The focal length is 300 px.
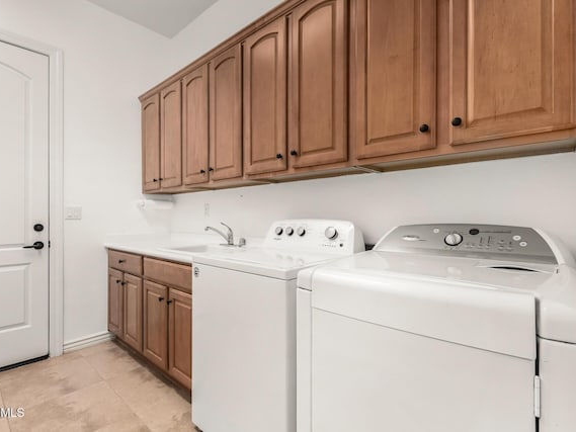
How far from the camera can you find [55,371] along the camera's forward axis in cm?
209

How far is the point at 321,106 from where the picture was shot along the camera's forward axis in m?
1.49

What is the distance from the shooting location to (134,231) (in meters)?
2.82

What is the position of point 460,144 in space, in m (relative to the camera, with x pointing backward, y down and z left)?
(-1.13, -0.26, -0.63)

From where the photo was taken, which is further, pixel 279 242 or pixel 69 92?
pixel 69 92

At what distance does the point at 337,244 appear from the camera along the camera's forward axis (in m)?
1.54

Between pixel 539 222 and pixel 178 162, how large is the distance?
2.24 metres

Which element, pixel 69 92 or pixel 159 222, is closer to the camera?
pixel 69 92

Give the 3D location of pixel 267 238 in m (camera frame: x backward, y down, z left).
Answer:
(-1.89, 0.14, 0.13)

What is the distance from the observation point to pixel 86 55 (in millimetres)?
2540

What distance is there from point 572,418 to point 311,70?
1.51 m

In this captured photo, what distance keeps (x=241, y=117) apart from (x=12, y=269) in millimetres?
2040

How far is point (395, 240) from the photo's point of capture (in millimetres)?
1409

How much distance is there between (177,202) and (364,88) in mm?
2246

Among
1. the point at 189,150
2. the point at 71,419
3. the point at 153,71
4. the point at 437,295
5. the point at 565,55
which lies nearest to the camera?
the point at 437,295

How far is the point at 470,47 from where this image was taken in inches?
42.6

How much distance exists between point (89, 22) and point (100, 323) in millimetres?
2611

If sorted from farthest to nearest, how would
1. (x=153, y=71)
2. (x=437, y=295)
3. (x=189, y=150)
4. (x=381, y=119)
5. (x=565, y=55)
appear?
1. (x=153, y=71)
2. (x=189, y=150)
3. (x=381, y=119)
4. (x=565, y=55)
5. (x=437, y=295)

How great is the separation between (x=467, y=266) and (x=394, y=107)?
67cm

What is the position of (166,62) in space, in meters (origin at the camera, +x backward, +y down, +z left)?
(-3.07, -1.58, 1.25)

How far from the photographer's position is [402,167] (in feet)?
4.89

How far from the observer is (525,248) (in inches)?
43.2
